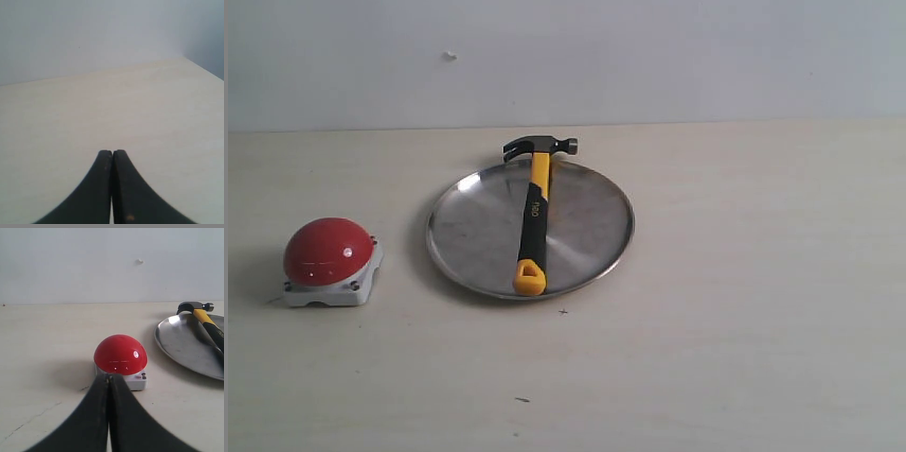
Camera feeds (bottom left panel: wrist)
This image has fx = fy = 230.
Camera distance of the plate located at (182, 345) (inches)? 20 in
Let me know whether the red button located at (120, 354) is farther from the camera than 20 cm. Yes
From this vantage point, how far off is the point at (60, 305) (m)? 0.67 m
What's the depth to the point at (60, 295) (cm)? 66 cm
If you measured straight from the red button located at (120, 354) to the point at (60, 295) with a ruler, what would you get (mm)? 384 mm
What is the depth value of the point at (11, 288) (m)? 0.63 m
